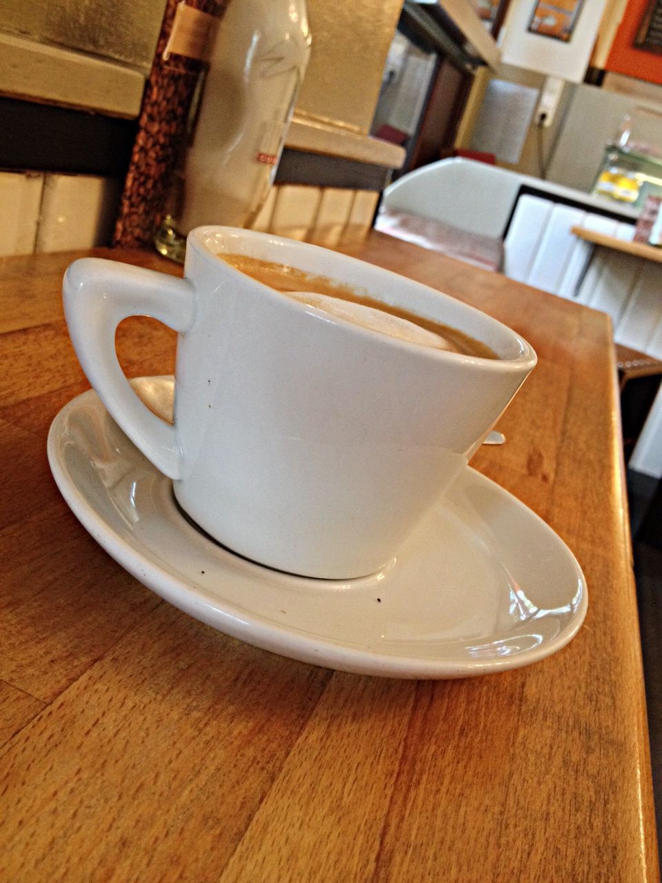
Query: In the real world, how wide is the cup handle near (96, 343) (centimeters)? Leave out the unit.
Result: 3.0
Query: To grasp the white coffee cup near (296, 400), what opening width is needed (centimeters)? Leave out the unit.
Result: 11.0
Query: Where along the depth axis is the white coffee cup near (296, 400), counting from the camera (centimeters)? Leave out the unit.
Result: 30.0
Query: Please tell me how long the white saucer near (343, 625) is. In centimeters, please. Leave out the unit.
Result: 14.2
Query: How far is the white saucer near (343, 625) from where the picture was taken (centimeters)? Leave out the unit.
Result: 31.5
